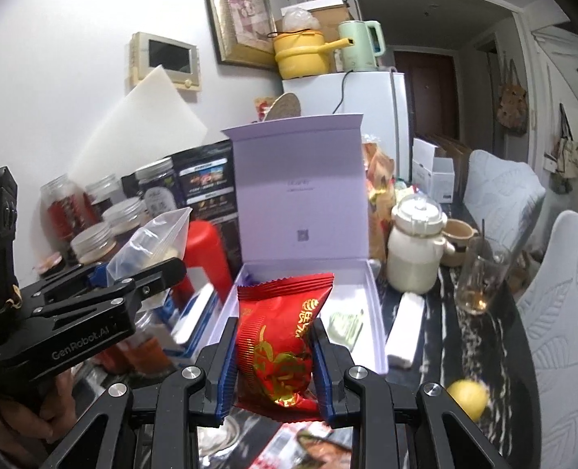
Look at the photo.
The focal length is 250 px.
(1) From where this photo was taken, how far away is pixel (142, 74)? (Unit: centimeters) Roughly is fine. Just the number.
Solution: 41
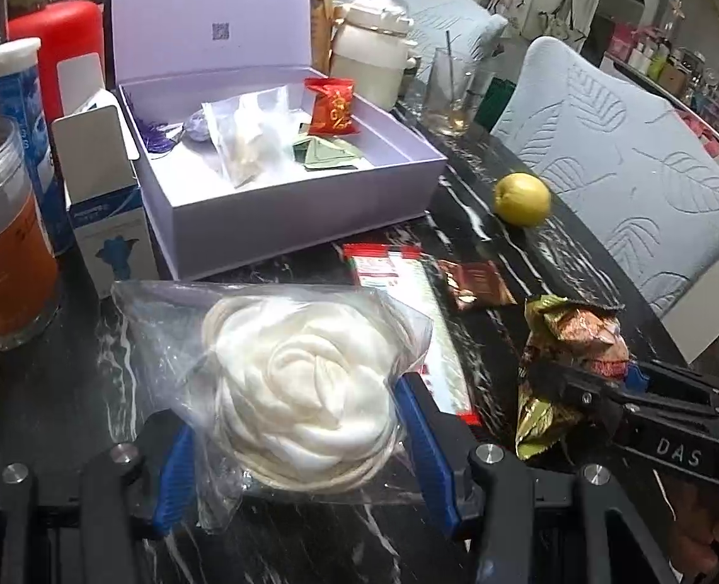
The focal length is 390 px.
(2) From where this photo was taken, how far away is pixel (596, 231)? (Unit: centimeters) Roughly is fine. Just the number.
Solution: 47
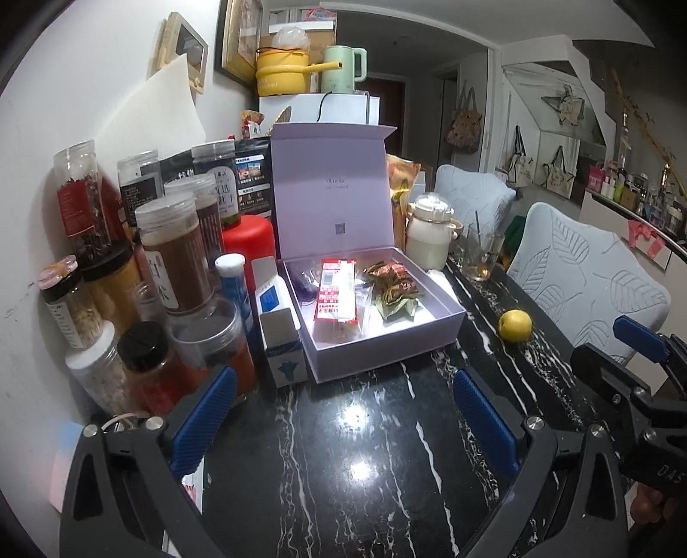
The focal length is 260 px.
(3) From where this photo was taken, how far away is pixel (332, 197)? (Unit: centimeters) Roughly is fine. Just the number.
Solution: 45
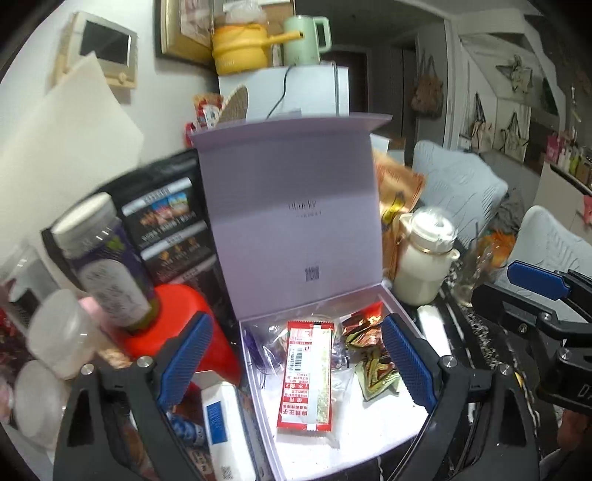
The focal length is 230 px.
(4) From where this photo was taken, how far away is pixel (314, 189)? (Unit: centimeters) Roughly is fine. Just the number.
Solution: 27
